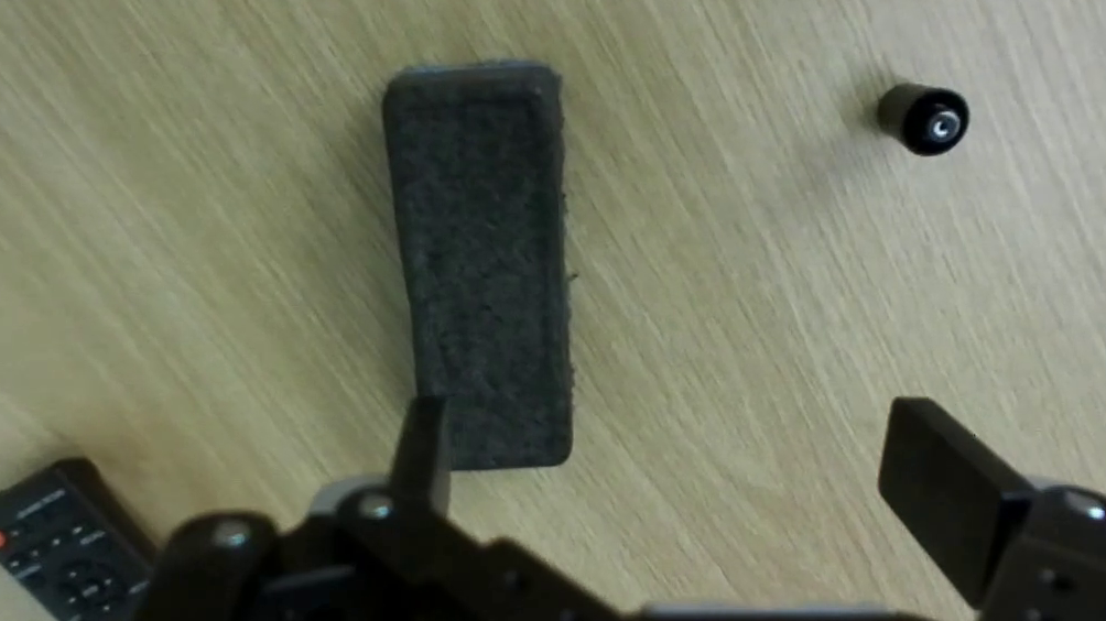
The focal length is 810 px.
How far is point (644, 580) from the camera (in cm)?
32.5
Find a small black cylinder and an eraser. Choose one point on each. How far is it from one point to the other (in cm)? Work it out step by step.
Small black cylinder: pixel (923, 121), depth ≈ 21.8 cm
Eraser: pixel (483, 258), depth ≈ 24.0 cm
Gap in the image plane ≈ 12.5 cm
Depth gap = 24.0 - 21.8 = 2.2 cm
Straight-line distance = √(gap in the image plane² + depth gap²) = √(12.5² + 2.2²) = 12.7 cm
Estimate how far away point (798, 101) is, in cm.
24.4
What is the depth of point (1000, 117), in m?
0.241
